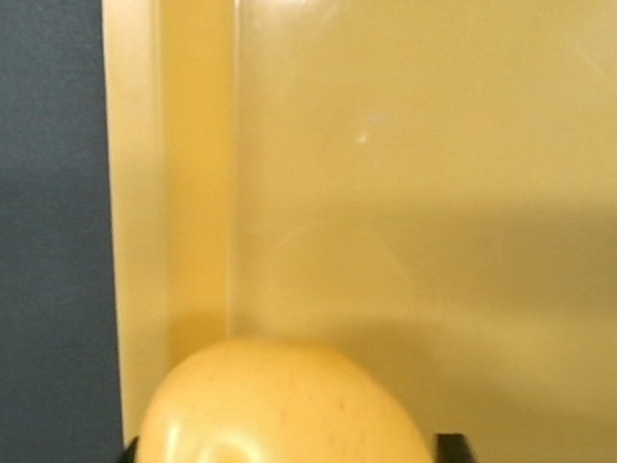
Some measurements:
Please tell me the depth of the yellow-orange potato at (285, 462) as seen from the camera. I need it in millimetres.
119 mm.
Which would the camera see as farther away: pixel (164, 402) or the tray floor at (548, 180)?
The tray floor at (548, 180).
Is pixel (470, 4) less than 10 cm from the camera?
Nope.
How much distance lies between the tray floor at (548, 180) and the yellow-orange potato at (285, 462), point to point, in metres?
0.104 m.
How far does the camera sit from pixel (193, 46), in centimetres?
15.8 cm.
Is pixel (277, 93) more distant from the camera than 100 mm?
Yep.
